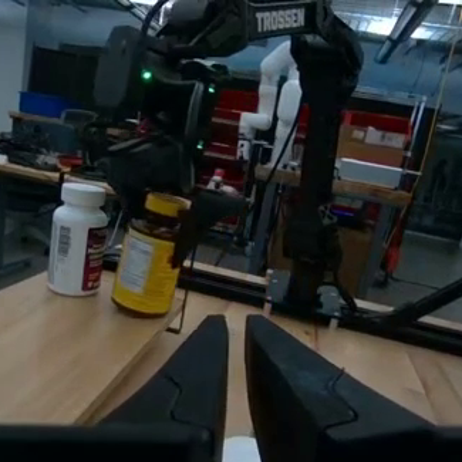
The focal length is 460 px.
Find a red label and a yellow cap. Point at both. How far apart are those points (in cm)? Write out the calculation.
Red label: at (98, 232), depth ≈ 54.4 cm
Yellow cap: at (164, 203), depth ≈ 49.5 cm
Difference in the image plane ≈ 8.6 cm
Depth difference = 54.4 − 49.5 = 4.9 cm
Distance = √(difference in the image plane² + depth difference²) = √(8.6² + 4.9²) = 9.9 cm
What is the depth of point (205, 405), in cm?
6.5
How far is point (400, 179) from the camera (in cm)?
247.2
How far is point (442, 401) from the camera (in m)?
0.562
